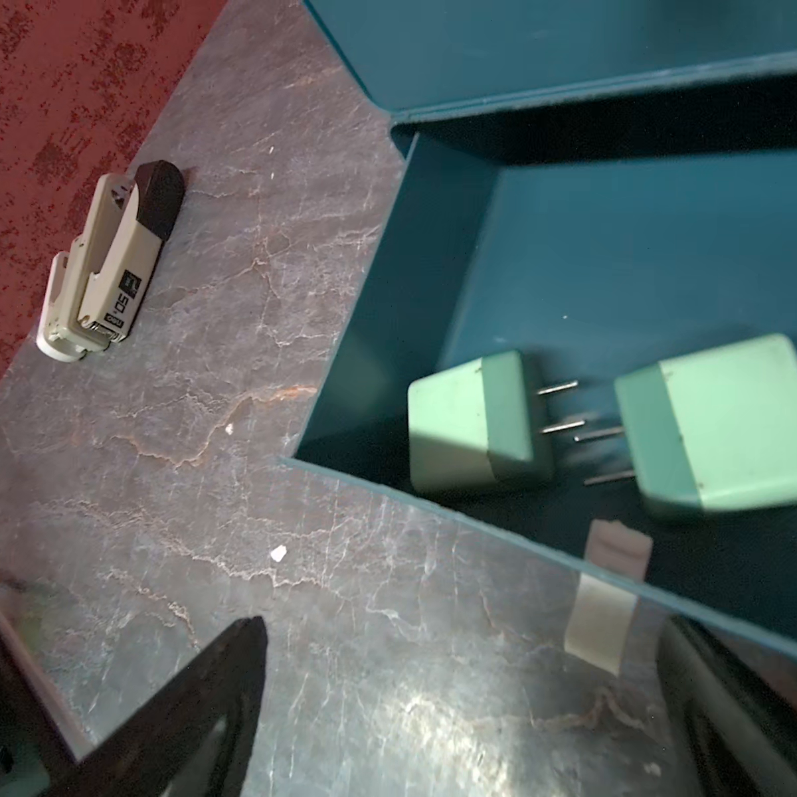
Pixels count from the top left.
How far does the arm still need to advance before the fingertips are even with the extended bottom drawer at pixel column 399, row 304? 0.095 m
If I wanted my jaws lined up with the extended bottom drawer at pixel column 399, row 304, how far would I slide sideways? 0.021 m left
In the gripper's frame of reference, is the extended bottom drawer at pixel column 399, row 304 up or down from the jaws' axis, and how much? 0.042 m up
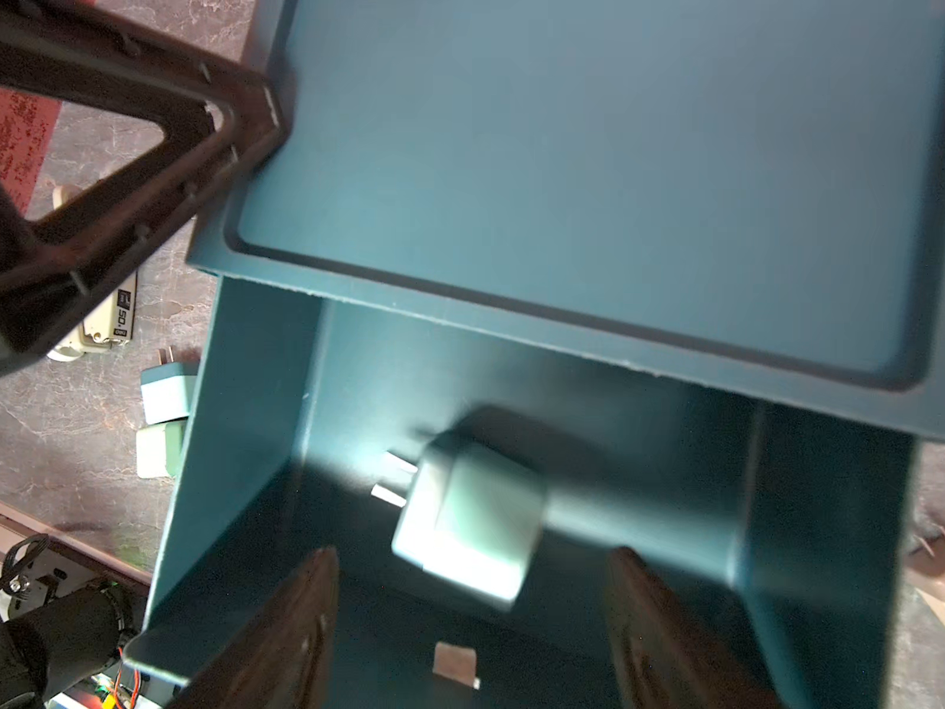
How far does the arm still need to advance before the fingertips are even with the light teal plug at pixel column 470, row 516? 0.034 m
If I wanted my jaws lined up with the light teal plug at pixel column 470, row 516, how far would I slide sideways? 0.001 m right
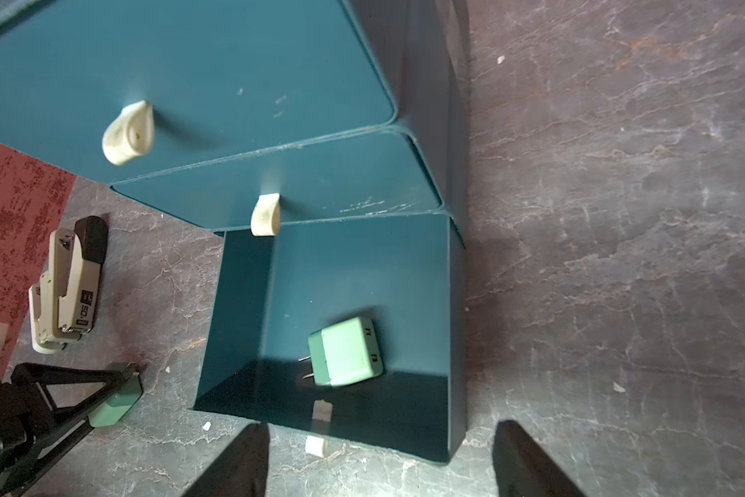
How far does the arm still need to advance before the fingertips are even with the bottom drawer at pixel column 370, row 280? 0.173 m
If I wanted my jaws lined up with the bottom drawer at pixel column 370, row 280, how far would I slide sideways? 0.007 m left
